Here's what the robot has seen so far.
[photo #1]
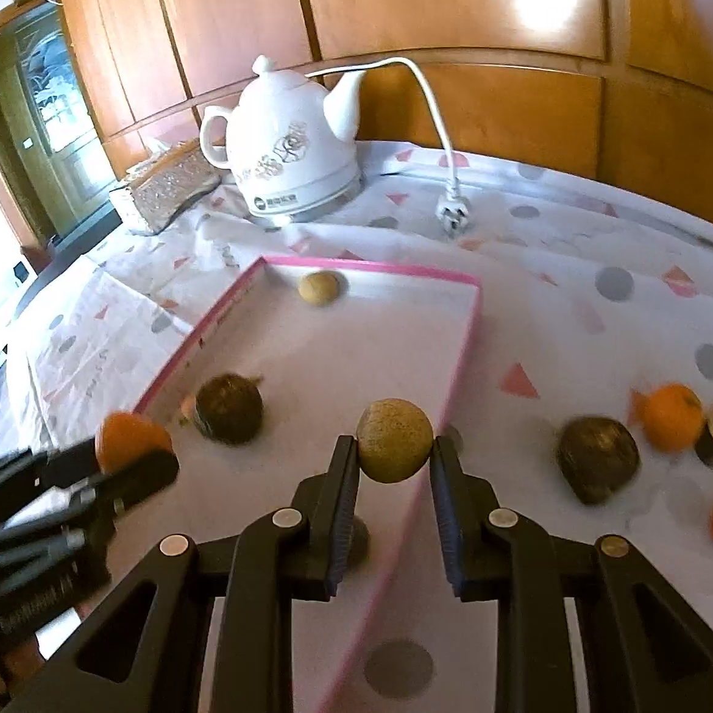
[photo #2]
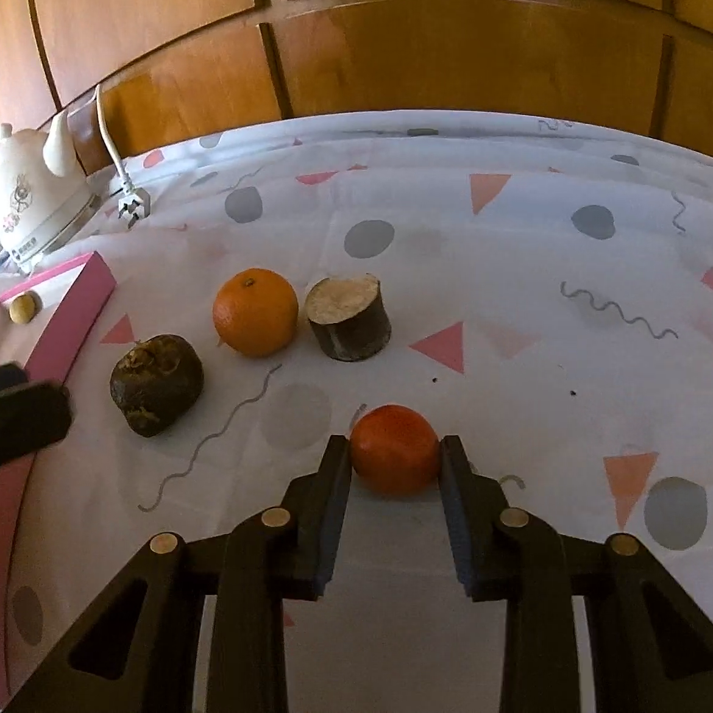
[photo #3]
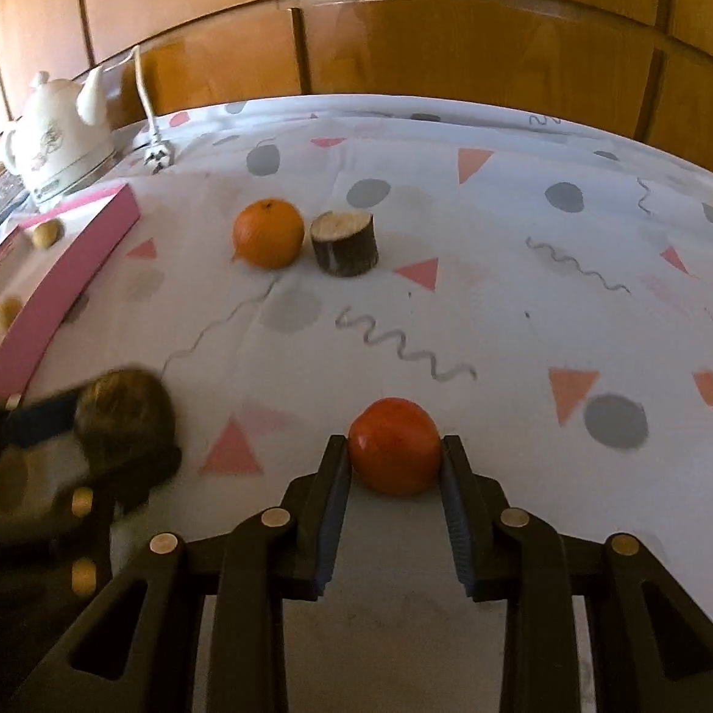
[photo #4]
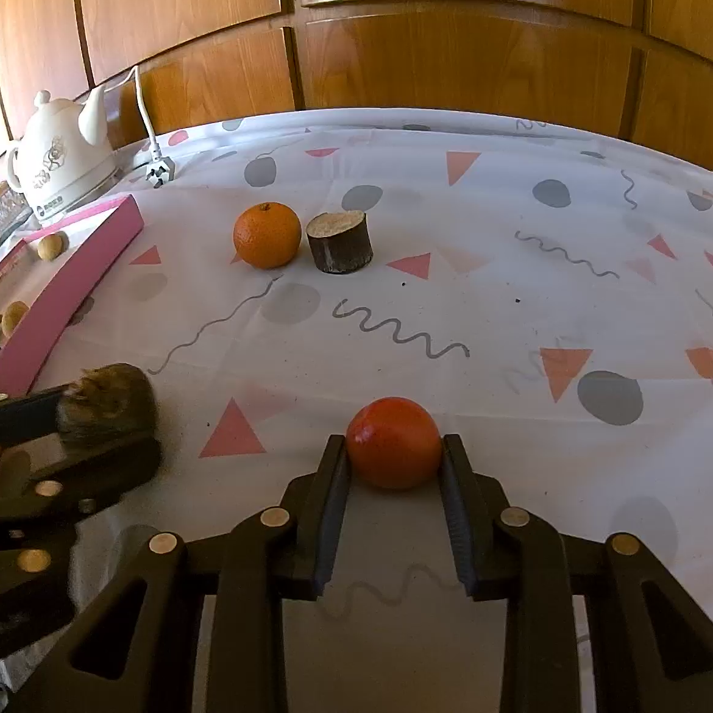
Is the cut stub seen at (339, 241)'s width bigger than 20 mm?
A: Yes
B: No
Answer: A
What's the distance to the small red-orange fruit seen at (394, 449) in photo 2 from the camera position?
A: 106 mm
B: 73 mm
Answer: A
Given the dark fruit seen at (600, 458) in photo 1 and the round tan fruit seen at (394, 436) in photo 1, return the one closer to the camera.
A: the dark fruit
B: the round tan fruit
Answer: B
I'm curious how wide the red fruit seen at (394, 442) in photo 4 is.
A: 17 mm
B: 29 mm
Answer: B
